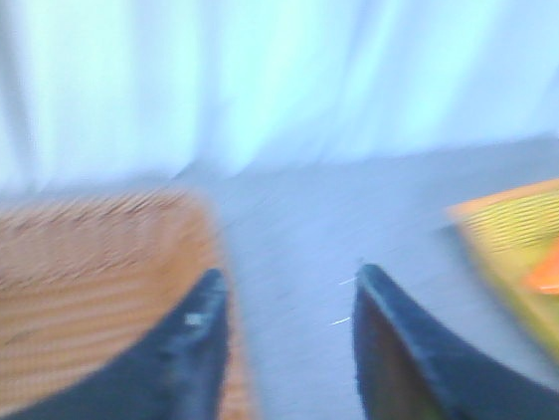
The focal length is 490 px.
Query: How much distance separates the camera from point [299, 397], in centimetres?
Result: Close to 40.1 centimetres.
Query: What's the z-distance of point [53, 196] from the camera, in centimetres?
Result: 51.5 centimetres, roughly.
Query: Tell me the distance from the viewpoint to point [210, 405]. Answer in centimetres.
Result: Depth: 9.9 centimetres.
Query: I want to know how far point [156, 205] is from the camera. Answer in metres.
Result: Close to 0.440 metres.
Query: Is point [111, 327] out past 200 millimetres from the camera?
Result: Yes
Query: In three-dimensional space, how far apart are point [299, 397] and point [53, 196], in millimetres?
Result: That's roughly 320 millimetres.
